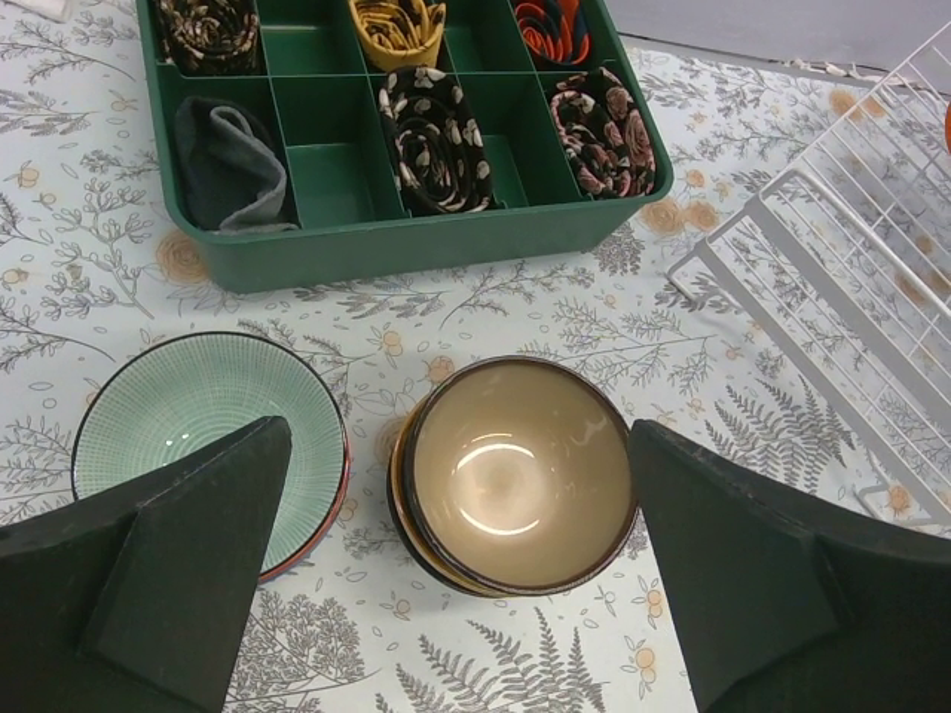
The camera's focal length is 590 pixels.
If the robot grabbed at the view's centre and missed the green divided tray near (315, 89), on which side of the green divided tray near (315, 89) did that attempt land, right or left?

right

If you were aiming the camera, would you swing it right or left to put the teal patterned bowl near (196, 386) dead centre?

left

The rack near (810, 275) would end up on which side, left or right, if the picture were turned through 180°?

left

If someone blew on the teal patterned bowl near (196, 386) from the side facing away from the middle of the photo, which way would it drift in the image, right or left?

right

